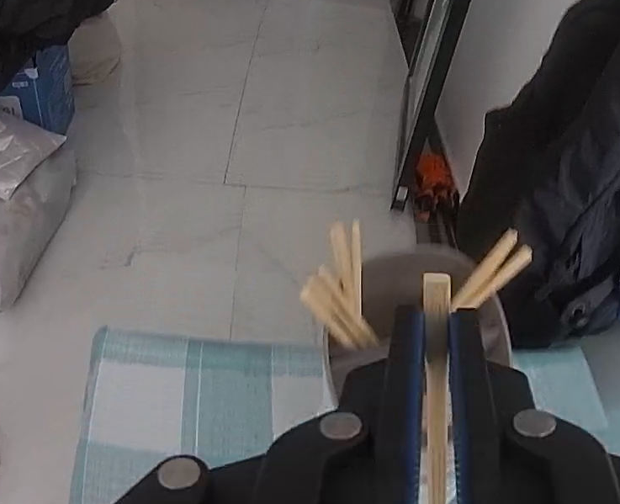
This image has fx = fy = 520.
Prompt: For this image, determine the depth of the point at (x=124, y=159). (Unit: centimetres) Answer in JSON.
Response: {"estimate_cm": 122.7}

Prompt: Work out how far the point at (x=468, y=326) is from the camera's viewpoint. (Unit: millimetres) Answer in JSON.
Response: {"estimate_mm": 110}

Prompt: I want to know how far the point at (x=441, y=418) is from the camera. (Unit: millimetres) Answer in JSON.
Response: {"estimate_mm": 121}

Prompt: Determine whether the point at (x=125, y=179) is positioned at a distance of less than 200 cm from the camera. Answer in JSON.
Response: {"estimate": true}

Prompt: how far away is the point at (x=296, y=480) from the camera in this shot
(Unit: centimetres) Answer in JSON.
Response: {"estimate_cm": 7.2}

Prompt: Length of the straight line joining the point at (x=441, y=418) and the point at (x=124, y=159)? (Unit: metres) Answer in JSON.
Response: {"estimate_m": 1.240}

